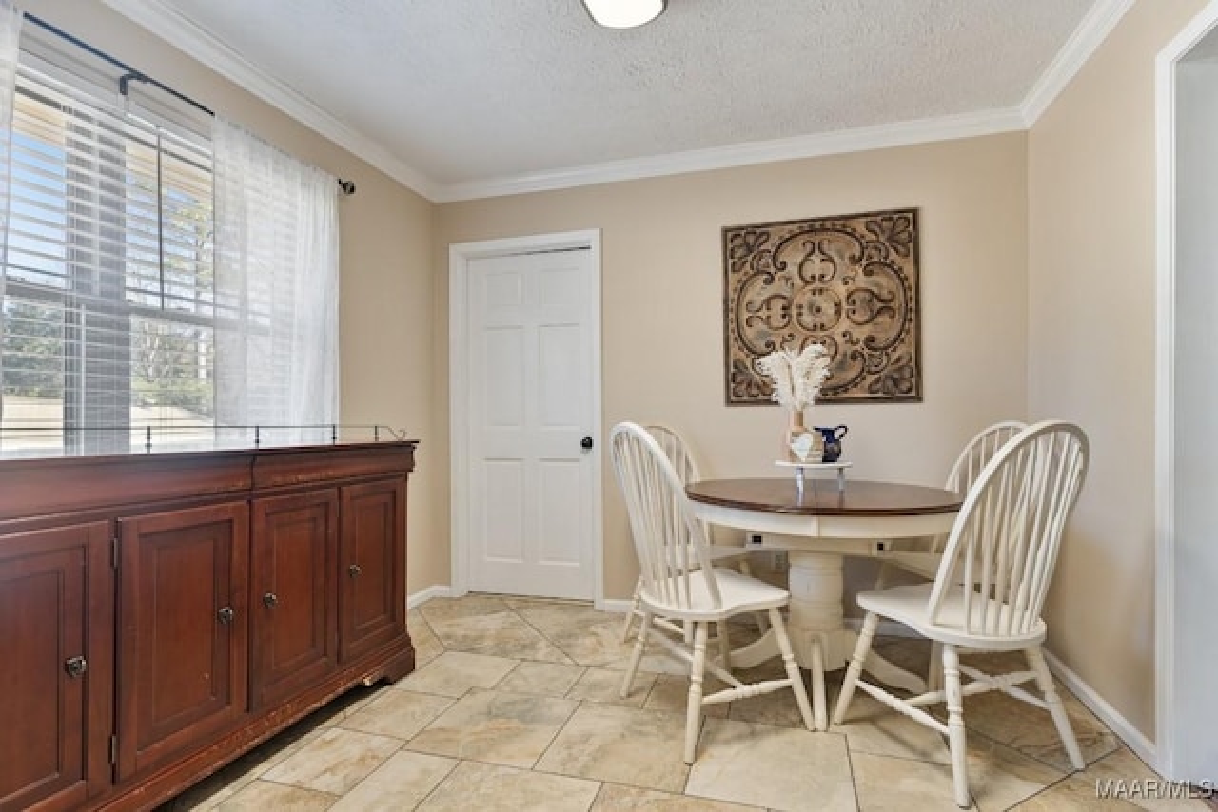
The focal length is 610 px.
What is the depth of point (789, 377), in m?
2.545
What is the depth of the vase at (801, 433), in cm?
244.8
